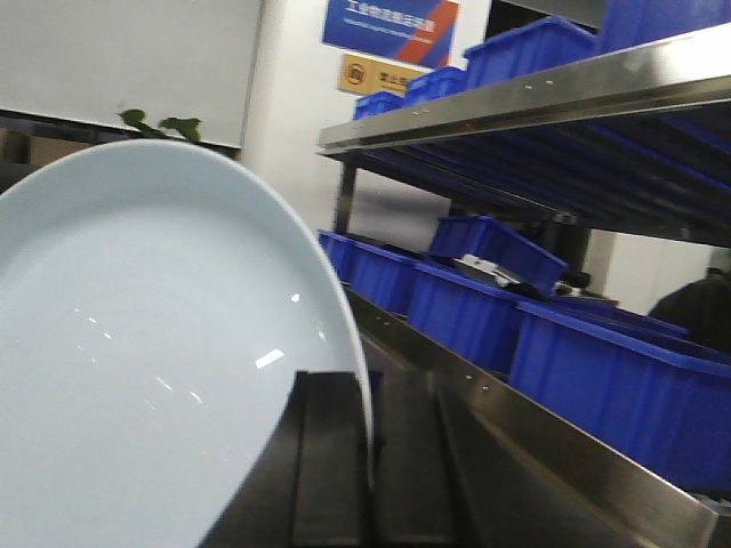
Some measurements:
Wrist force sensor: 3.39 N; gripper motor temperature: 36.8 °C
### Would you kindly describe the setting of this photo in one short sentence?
It is an indoor storage or work area with metal shelving that holds blue bins.

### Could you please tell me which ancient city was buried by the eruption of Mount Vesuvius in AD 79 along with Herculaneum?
Pompeii

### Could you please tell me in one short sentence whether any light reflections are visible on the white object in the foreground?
Yes, a few small bright reflections are visible on its glossy surface.

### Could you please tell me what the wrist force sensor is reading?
The wrist force sensor is reading 3.39 N.

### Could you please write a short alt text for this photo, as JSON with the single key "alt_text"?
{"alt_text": "A glossy white round object close to the camera, with blue plastic bins on metal shelves behind it."}

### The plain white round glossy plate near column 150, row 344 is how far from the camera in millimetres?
179

